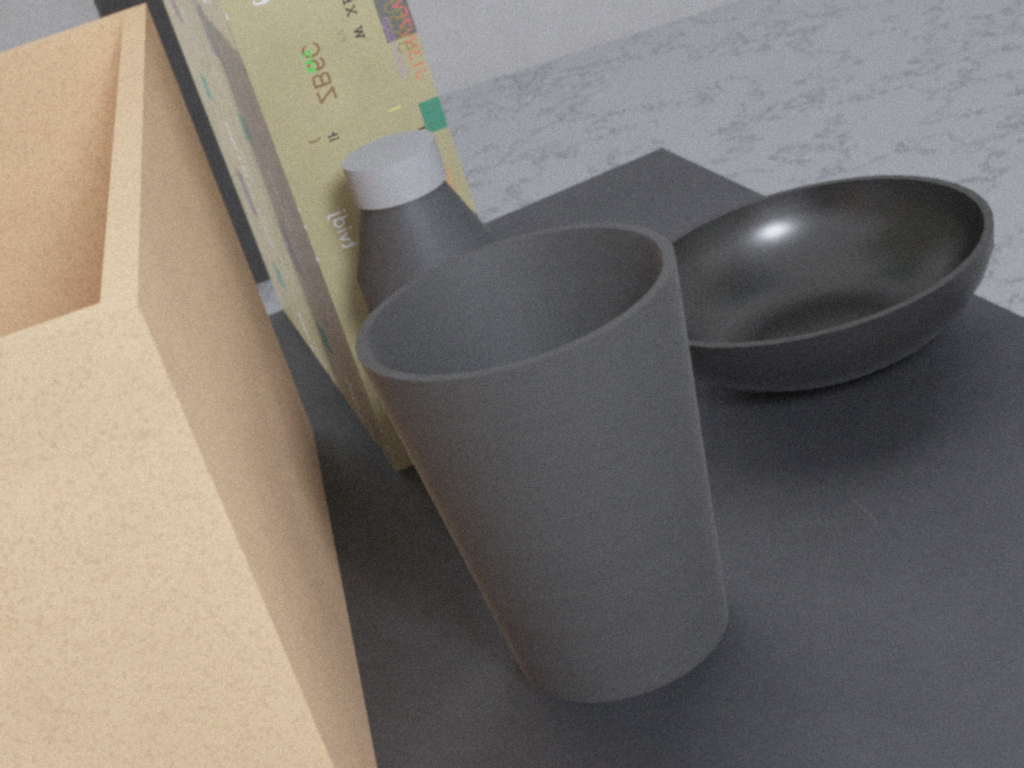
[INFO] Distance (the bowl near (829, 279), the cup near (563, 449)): 0.248 m.
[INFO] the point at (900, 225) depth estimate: 0.657 m.
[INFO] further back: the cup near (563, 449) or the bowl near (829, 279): The bowl.
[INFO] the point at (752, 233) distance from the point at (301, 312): 0.186 m.
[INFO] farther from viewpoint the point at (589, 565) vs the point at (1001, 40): The point at (1001, 40).
